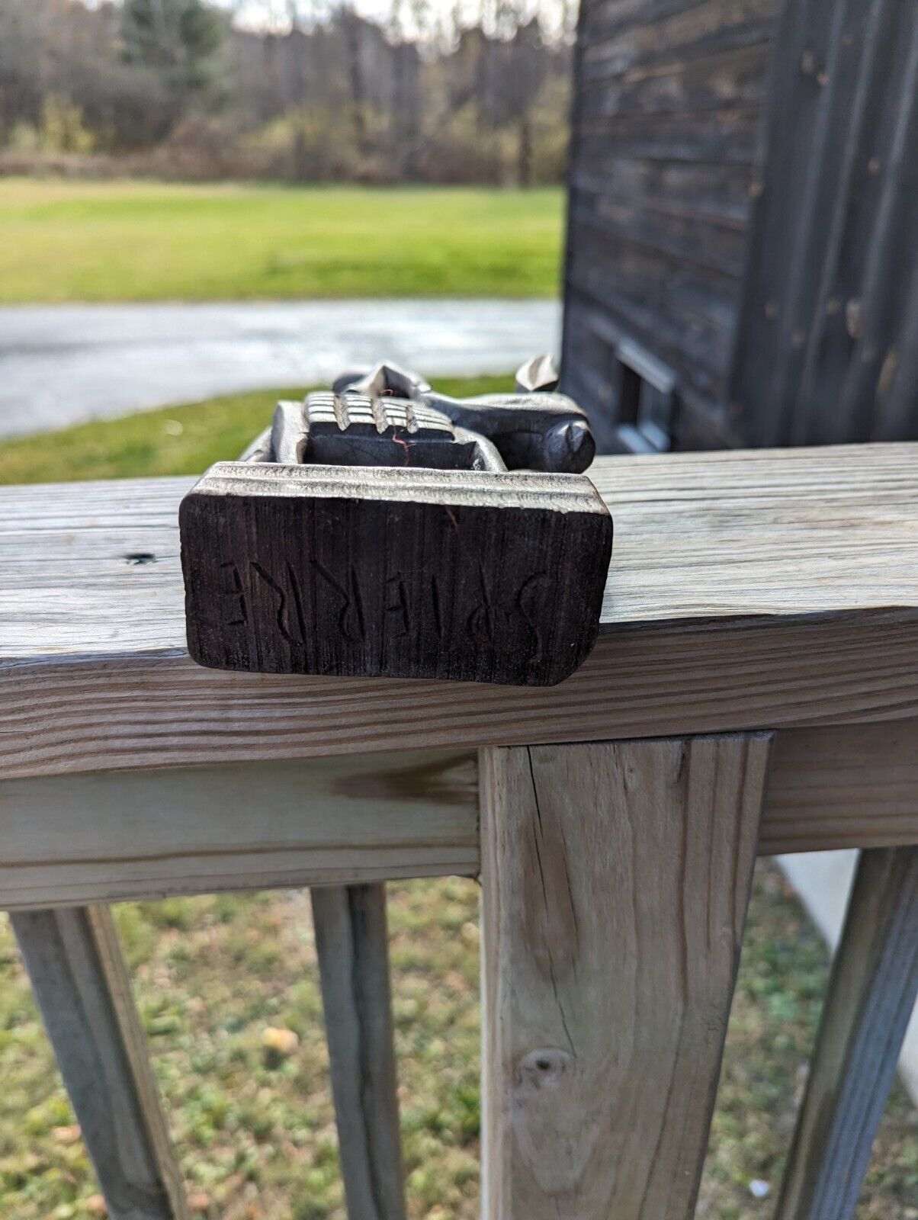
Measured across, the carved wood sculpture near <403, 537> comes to 0.123 metres.
